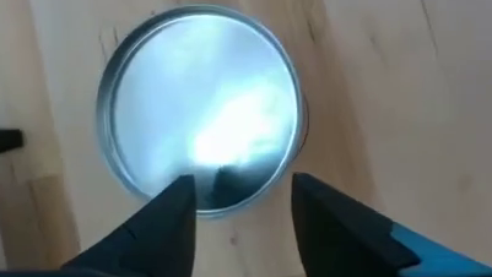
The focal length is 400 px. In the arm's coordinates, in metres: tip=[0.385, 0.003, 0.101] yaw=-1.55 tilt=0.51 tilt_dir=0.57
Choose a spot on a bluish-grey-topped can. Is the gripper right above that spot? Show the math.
Bluish-grey-topped can: pixel (203, 114)
Going straight down, the gripper lands at: (246, 190)
Gap right in the image ≈ -0.013 m
Gap up in the image ≈ 0.022 m
Image right, in the arm's axes = (cos(yaw), sin(yaw)) = (cos(-1.55), sin(-1.55)) = (0.021, -1.000)
Image up, in the arm's axes = (-sin(yaw), cos(yaw)) = (1.000, 0.021)
Move = gap right * image right + gap up * image up = -0.013 * (0.021, -1.000) + 0.022 * (1.000, 0.021) = (0.022, 0.013) m
Target = tip + move = (0.385, 0.003) + (0.022, 0.013) = (0.407, 0.016) m
Length of the move = sqrt(0.022^2 + 0.013^2) = 0.026 m
Lined up (within 0.02 m)? 0.026 >= 0.02, so no
